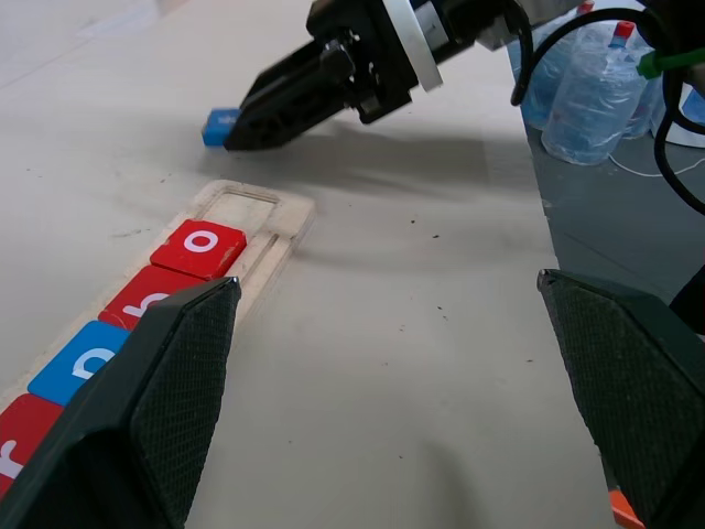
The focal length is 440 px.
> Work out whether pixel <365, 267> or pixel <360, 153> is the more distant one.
Pixel <360, 153>.
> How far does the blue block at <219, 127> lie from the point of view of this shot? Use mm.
~234 millimeters.
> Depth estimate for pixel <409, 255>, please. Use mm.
~202 millimeters.
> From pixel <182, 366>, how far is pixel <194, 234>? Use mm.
~127 millimeters.
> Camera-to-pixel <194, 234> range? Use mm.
~188 millimeters.
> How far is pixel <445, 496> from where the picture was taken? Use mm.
~126 millimeters.
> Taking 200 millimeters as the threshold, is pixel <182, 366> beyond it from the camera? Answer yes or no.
No.
